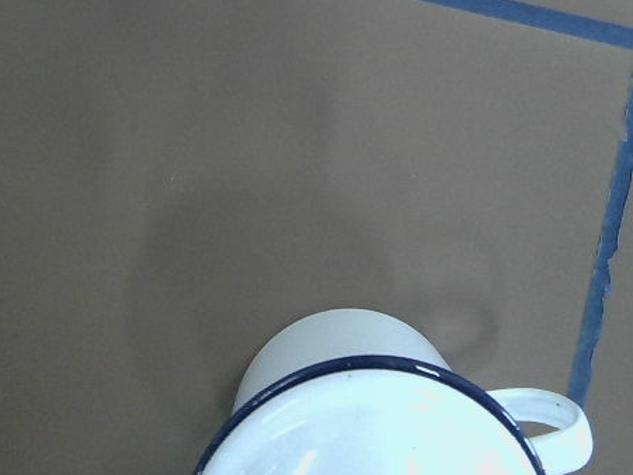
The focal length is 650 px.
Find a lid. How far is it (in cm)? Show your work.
Pixel: (376, 418)
Edges: (230, 418), (511, 418)
Size in pixels = 511 − 230 = 281 px
Physical size ≈ 8.3 cm
Distance = focal length × physical size ÷ size in pixels = 650 × 8.3 ÷ 281 = 19.2 cm
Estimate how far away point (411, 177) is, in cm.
29.2
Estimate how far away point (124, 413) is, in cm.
28.1
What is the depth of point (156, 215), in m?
0.284
